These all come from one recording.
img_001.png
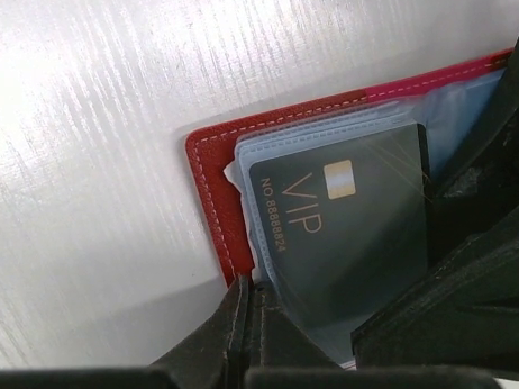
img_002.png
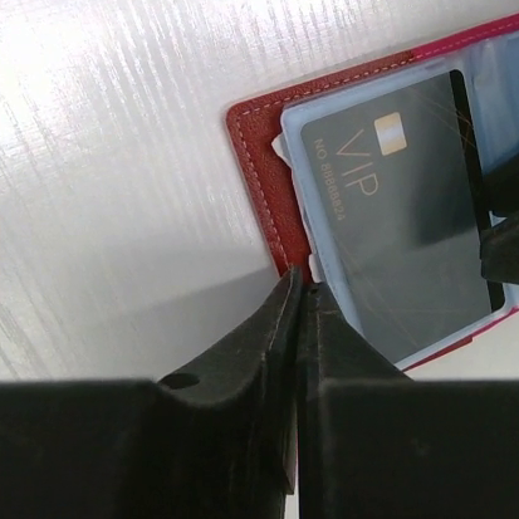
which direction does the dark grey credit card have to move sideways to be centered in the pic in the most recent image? Left
